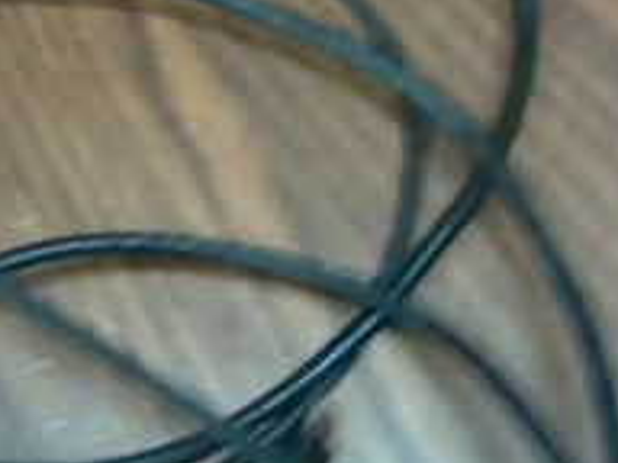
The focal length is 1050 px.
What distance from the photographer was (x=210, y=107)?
23.6cm

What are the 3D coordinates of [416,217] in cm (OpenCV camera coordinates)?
(2.1, -0.3, 23.3)

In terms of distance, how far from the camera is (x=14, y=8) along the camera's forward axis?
0.240 meters

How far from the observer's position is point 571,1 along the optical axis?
253mm

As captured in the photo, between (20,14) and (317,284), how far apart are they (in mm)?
94

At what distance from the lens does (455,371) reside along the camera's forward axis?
0.222m

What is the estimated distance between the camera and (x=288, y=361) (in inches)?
8.62

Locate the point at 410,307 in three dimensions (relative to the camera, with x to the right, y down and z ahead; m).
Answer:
(0.019, 0.015, 0.222)

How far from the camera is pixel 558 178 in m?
0.238

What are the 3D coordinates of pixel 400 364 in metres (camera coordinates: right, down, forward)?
(0.017, 0.027, 0.221)

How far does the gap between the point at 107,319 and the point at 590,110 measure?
114 mm

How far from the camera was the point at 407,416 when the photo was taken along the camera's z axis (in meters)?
0.218

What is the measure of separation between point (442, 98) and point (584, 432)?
0.076m

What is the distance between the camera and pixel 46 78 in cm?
23.5

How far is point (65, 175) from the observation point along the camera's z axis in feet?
0.747
